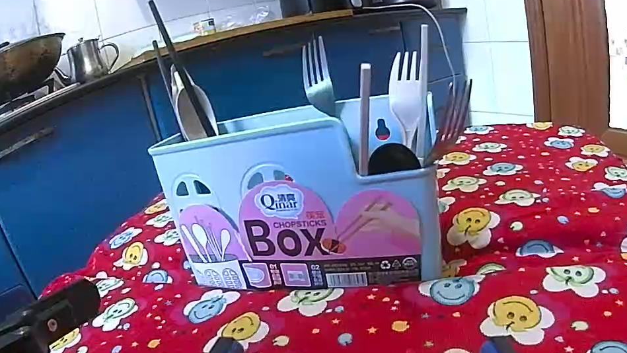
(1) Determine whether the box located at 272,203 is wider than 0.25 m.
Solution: no
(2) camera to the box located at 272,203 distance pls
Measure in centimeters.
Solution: ~24.0 cm
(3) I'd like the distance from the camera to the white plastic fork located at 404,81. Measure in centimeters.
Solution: ~25.4 cm
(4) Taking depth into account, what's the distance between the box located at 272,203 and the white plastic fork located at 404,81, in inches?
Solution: ~4.6 in
